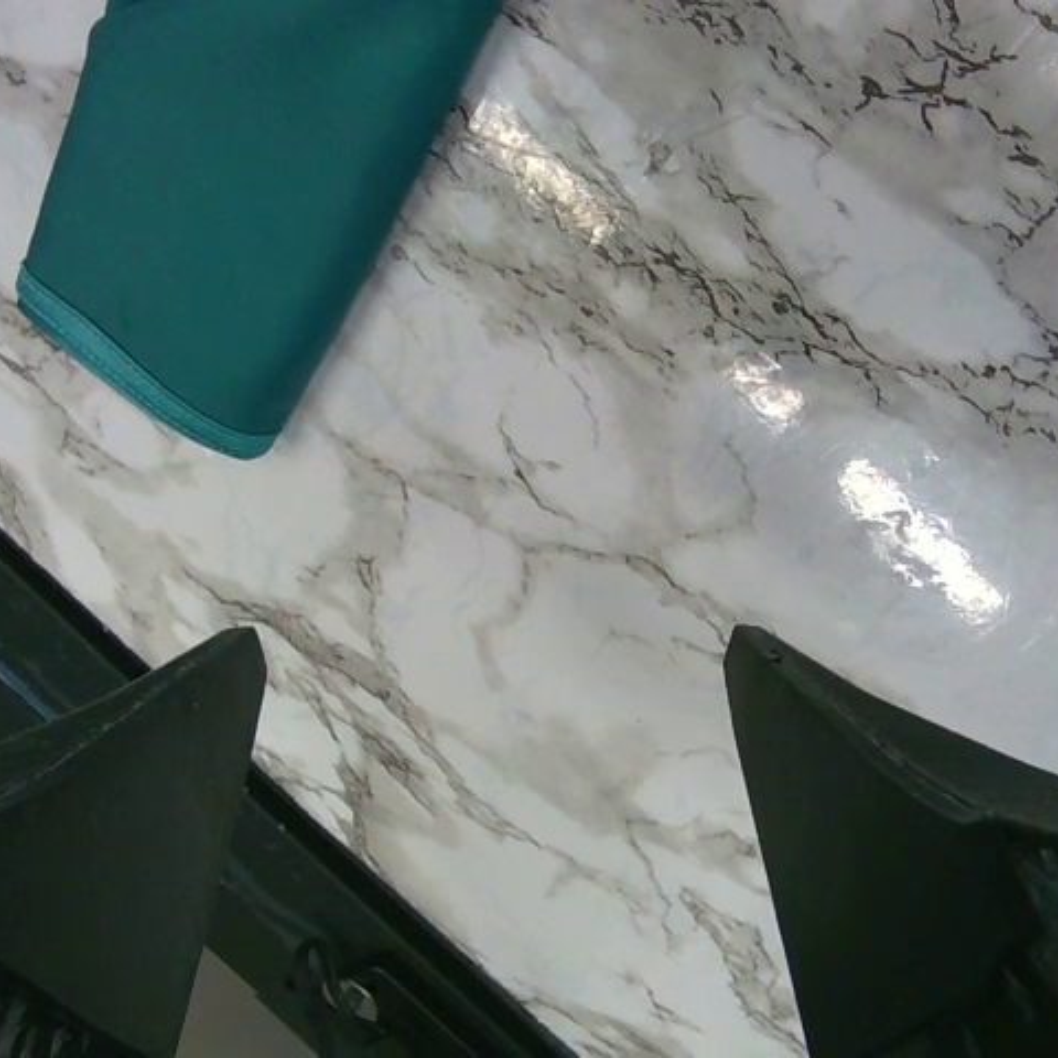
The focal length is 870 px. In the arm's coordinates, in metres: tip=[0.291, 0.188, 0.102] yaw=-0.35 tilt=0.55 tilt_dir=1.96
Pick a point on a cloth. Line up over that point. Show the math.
Cloth: at (247, 137)
Where the gripper would land: (632, 464)
Gap right in the image ≈ -0.089 m
Gap up in the image ≈ 0.076 m
Image right, in the arm's axes = (cos(yaw), sin(yaw)) = (cos(-0.35), sin(-0.35)) = (0.939, -0.343)
Image up, in the arm's axes = (-sin(yaw), cos(yaw)) = (0.343, 0.939)
Move = gap right · image right + gap up · image up = -0.089 · (0.939, -0.343) + 0.076 · (0.343, 0.939) = (-0.058, 0.102) m
New position = tip + move = (0.291, 0.188) + (-0.058, 0.102) = (0.233, 0.290) m
Distance to move = √((-0.058)² + 0.102²) = 0.117 m
Already lined up (within 0.02 m)? 0.117 ≥ 0.02, so no
